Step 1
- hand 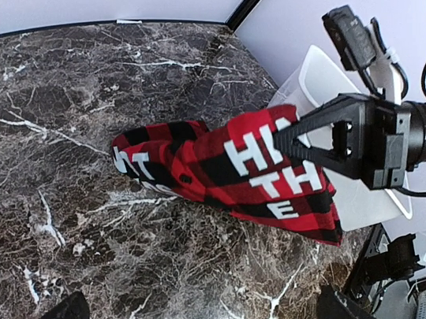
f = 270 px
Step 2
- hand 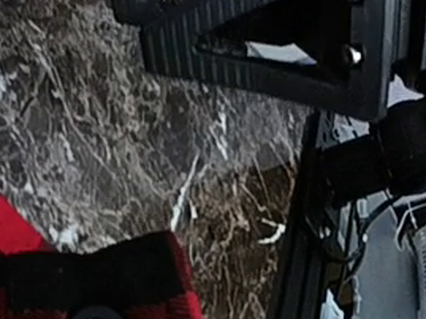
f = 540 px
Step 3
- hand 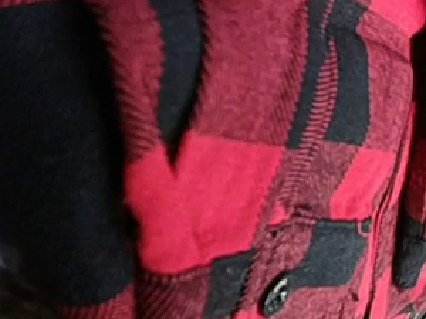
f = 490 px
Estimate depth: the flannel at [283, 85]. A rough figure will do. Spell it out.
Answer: nine centimetres
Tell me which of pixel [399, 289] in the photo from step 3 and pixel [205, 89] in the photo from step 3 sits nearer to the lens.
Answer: pixel [205, 89] in the photo from step 3
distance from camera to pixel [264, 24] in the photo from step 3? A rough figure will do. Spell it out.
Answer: eight centimetres
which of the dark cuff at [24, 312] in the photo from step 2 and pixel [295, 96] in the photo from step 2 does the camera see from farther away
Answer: pixel [295, 96] in the photo from step 2
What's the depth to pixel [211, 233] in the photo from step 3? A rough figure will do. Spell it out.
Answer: eight centimetres
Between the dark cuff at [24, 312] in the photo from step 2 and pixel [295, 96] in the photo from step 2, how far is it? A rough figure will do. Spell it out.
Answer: eleven centimetres
